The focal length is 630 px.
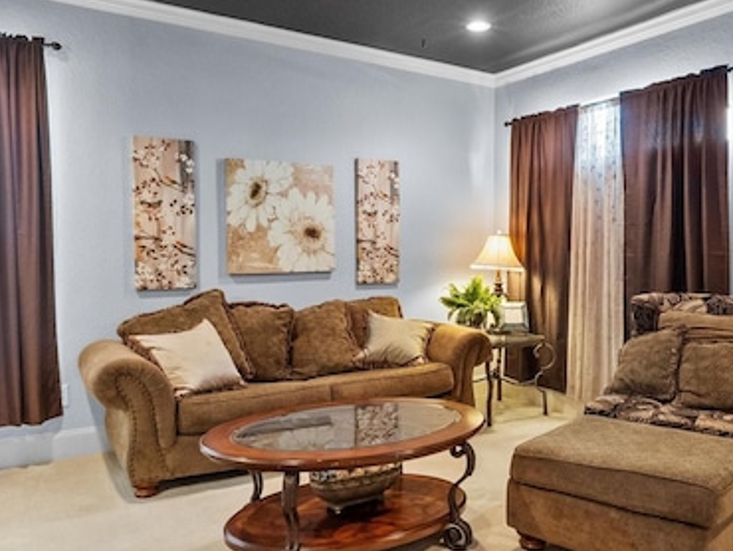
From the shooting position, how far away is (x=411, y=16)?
426 centimetres

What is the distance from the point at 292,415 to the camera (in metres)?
3.21

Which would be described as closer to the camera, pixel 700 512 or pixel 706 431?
pixel 700 512

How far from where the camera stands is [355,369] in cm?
443

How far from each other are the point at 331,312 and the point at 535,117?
7.74 feet

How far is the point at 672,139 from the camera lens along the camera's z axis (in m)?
3.93

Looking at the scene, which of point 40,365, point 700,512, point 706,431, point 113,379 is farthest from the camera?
point 40,365

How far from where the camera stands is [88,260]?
4.23 m

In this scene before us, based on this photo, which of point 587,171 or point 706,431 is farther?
point 587,171

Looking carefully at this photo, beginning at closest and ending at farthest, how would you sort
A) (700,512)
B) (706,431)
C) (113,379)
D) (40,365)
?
(700,512), (706,431), (113,379), (40,365)

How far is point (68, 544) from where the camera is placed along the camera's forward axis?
9.91ft

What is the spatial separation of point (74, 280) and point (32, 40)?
57.3 inches

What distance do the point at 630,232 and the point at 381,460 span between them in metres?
2.71

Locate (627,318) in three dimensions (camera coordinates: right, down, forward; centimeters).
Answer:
(188, 30, 434)

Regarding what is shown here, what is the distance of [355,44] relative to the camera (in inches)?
195

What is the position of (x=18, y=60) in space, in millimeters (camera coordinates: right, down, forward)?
(-2016, -1272, 3927)

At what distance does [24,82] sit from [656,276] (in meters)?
4.12

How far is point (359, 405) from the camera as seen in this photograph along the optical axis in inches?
131

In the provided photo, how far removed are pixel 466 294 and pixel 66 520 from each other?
3082 millimetres

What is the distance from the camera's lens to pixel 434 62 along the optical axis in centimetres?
533

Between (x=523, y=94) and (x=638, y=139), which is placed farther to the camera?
(x=523, y=94)

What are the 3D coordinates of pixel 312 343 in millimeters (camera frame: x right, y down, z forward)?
(-353, 466, 4451)

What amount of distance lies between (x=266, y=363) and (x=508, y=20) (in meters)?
2.87
